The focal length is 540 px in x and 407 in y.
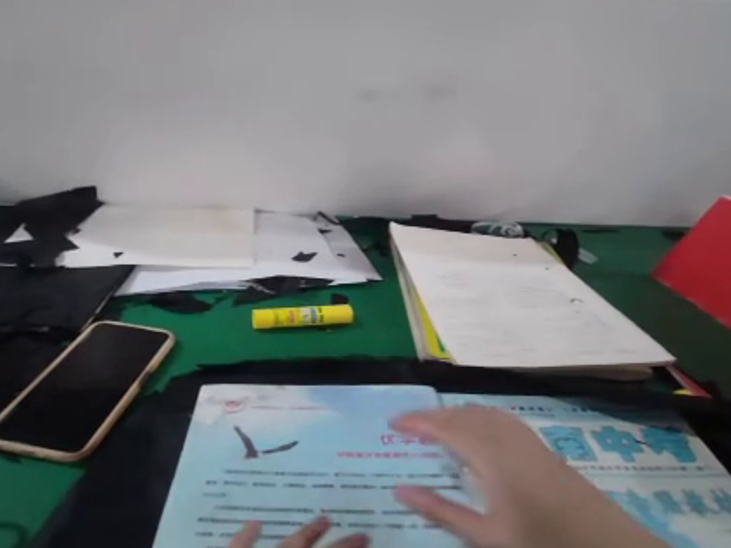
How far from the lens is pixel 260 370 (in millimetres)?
454

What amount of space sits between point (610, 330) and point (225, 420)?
0.394 meters

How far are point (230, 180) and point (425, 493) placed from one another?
0.552 meters

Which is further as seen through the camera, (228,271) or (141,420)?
(228,271)

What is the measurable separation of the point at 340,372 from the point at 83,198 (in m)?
0.486

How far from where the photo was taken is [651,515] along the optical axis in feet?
1.278

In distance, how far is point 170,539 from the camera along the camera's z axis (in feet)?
1.052

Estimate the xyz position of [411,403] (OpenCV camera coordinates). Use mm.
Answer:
(35, 136, 439)

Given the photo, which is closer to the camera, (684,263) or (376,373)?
(376,373)

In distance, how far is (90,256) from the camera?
0.580m

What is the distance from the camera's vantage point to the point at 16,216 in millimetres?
648

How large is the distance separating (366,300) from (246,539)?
0.350 meters

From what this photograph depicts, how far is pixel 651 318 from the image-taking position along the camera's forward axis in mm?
668

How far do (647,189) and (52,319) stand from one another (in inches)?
32.75

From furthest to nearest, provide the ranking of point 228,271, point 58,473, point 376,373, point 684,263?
point 684,263 → point 228,271 → point 376,373 → point 58,473

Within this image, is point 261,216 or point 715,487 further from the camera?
point 261,216

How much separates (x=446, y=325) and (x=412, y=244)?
0.183 metres

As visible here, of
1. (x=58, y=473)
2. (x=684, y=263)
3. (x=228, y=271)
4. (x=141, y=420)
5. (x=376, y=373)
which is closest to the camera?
(x=58, y=473)

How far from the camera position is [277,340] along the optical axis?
511mm

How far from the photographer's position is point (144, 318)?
1.672 ft

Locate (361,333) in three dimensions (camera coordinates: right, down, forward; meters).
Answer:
(-0.007, 0.078, 0.538)

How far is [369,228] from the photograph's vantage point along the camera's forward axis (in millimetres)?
779

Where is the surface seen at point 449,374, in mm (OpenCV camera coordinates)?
(71, 116, 483)
